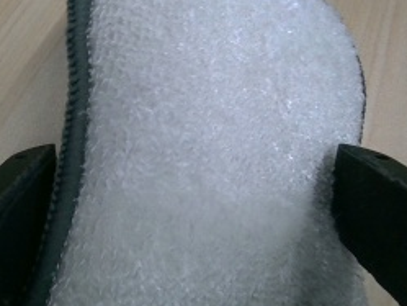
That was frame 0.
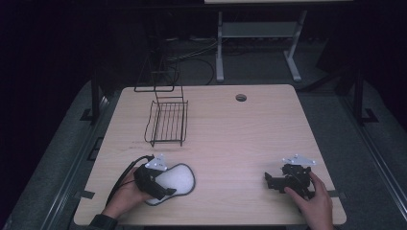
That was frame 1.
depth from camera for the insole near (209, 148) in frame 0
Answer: 7.9 cm
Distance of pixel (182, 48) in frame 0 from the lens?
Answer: 8.3 cm
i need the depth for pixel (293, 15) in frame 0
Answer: 9.9 cm
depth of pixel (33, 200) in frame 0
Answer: 7.3 cm
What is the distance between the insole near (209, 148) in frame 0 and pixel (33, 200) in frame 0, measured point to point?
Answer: 4.0 cm
